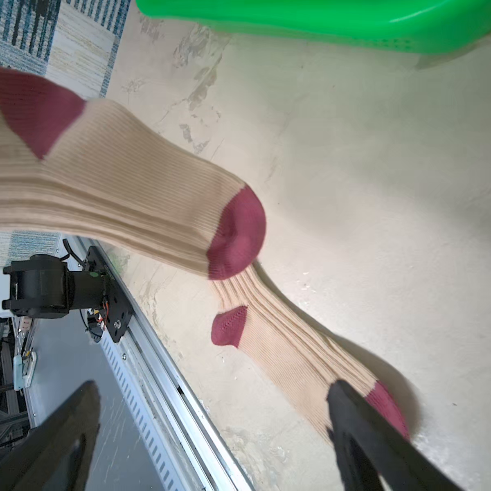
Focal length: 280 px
With col = 1 - int(2 * x / width), which index would the green basket seen at (415,26) get, column 0 or column 1?
column 0

From the wrist camera's view, if the gripper slides right, is it moving toward or away from the sock seen at (301,359)?
toward

Which side of the image is free of the green basket seen at (415,26), left or right?
left

In the camera image, with column numbers increasing leftward, does the sock seen at (301,359) have a smaller or larger column number than the gripper?
smaller

